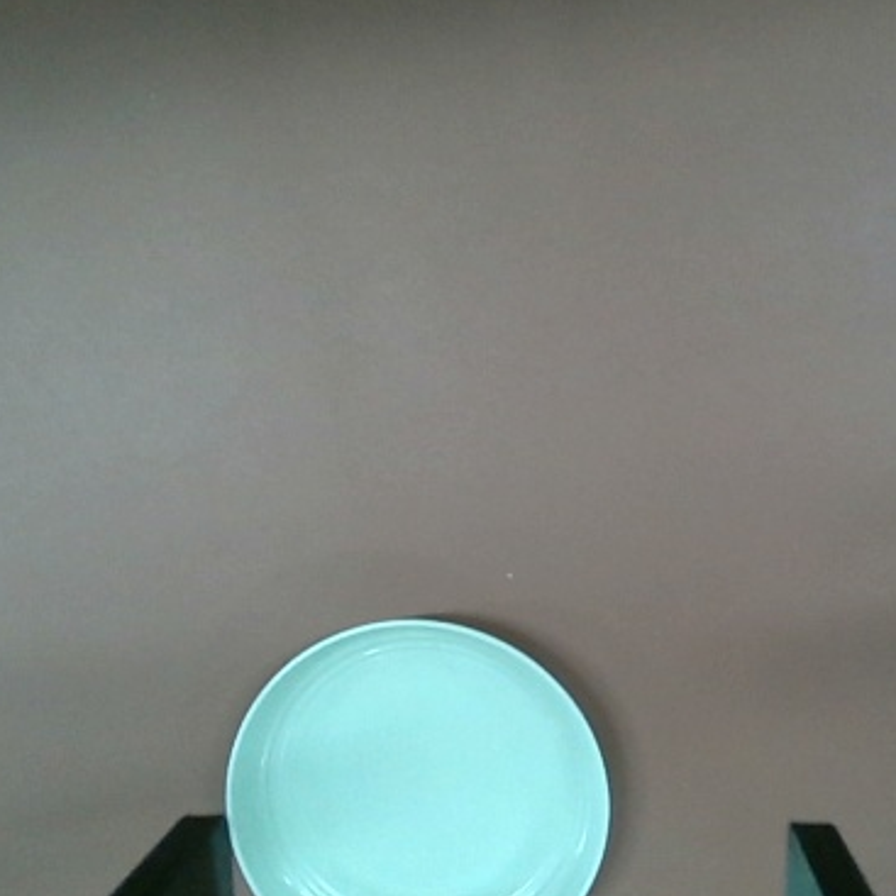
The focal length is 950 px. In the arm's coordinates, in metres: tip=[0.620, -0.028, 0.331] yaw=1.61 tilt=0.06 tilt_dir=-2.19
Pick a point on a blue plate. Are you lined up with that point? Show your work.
Blue plate: pixel (418, 802)
Spot straight below the gripper: (581, 562)
Gap right in the picture ≈ -0.089 m
Gap up in the picture ≈ -0.131 m
Picture right, in the arm's axes = (cos(yaw), sin(yaw)) = (cos(1.61), sin(1.61)) = (-0.039, 0.999)
Picture up, in the arm's axes = (-sin(yaw), cos(yaw)) = (-0.999, -0.039)
Move = gap right × picture right + gap up × picture up = -0.089 × (-0.039, 0.999) + (-0.131) × (-0.999, -0.039) = (0.134, -0.084) m
Target = tip + move = (0.620, -0.028) + (0.134, -0.084) = (0.754, -0.112) m
Distance to move = √(0.134² + (-0.084)²) = 0.158 m
Lined up (within 0.02 m)? 0.158 ≥ 0.02, so no
